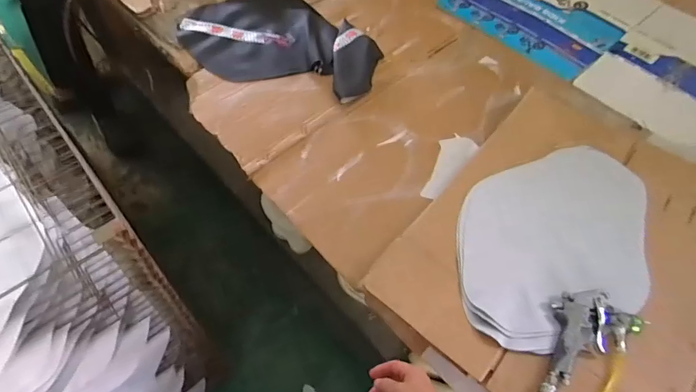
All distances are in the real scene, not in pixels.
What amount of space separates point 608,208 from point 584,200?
0.042 m

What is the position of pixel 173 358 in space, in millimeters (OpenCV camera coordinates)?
(-397, 370, 1016)

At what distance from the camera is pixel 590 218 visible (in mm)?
805

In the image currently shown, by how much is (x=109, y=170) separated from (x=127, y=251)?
1253 mm

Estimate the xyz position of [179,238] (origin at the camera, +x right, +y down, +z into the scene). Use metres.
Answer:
(-0.560, 0.139, 1.478)

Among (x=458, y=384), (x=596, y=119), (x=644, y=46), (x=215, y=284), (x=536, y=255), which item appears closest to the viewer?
(x=458, y=384)

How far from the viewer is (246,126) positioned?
38.96 inches

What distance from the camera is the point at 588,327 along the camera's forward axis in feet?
2.291

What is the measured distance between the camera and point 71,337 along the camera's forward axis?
27.74 inches

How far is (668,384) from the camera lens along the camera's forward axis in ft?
2.223

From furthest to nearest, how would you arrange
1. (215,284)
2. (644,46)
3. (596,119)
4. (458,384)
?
(215,284) > (644,46) > (596,119) > (458,384)

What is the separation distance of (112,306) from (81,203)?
393 millimetres

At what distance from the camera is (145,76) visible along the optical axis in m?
1.764

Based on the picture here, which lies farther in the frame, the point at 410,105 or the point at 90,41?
the point at 90,41

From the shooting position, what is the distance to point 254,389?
1326 millimetres

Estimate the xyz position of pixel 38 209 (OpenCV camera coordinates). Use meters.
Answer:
(-0.498, 0.021, 0.716)

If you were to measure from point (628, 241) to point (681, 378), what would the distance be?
0.224 m

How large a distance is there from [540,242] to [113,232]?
0.687m

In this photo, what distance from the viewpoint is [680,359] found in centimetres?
69.6

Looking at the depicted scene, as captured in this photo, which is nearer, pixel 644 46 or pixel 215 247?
pixel 644 46

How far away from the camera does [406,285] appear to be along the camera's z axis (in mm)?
752

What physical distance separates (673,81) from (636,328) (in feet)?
2.044

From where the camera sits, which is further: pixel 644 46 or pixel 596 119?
pixel 644 46
